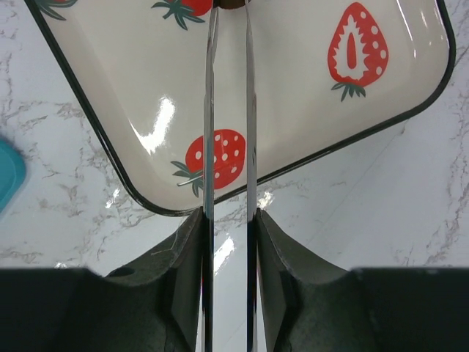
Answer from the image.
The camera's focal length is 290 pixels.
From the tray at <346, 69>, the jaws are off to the left as seen in the photo.
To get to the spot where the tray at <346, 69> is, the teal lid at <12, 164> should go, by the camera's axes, 27 cm right, 7 cm up and 1 cm back.
